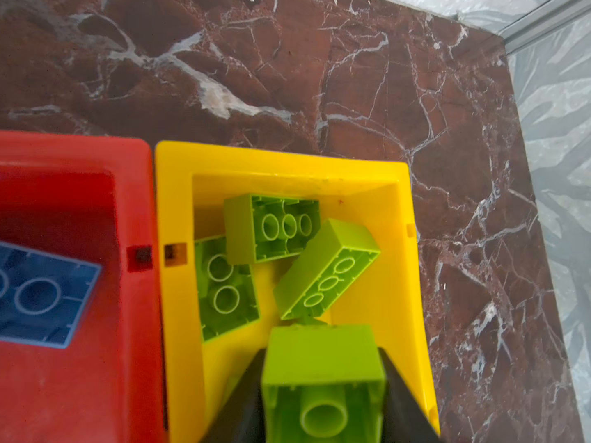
Using the gripper's own axes, the move from the fingertips to the blue lego at <9, 293> is 12.0 centimetres to the left, 1.2 centimetres up and 2.2 centimetres forward.
As far as I can tell, the small lime green brick at <342, 250> is 14.7 centimetres from the camera.
The lateral offset of the small lime green lego at <225, 284> from the gripper fingertips is 4.9 centimetres to the left.
Along the tool axis, the small lime green lego at <225, 284> sits beyond the tool tip by 5.2 centimetres.
For alignment with the small lime green brick at <342, 250>, the direction of travel is right.
